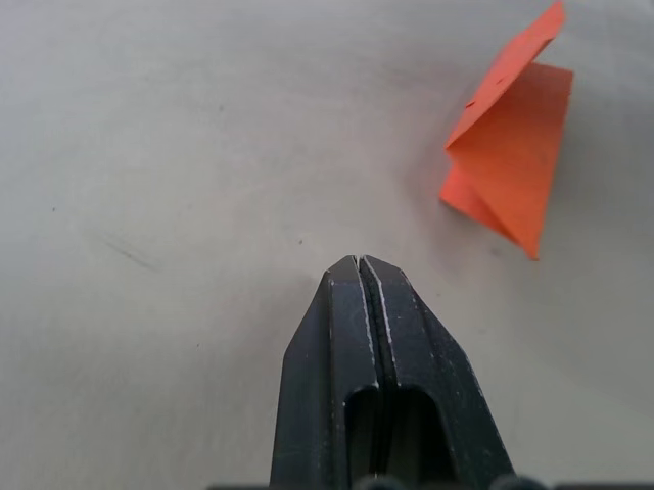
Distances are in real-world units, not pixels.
Going straight from the point at (87,277) to the point at (146,163) covers 5.1 cm.
The point at (87,277) lies at roughly 11.9 cm from the camera.
The point at (193,125) lies at roughly 16.6 cm from the camera.
The camera sees the point at (285,75) at a depth of 19.8 cm.
From the lens, the point at (146,163) is about 15.0 cm away.
